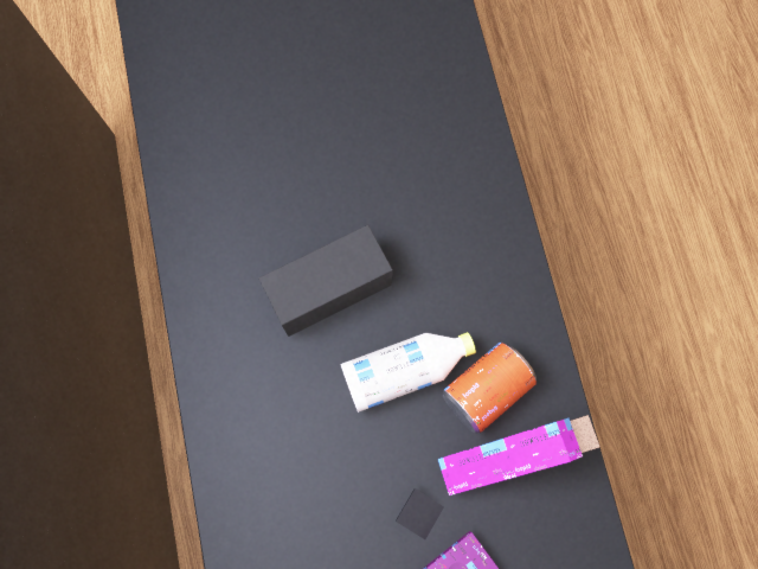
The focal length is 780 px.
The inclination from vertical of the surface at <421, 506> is 65 degrees.
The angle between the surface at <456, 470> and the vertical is 49 degrees.
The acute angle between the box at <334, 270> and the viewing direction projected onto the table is 62 degrees.
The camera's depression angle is 76 degrees.
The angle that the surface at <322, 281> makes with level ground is 0 degrees.
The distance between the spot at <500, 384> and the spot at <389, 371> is 14.6 cm.
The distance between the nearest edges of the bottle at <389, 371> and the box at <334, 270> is 7.4 cm.
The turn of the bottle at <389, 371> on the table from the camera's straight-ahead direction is 69 degrees.
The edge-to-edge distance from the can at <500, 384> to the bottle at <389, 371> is 1.0 cm.
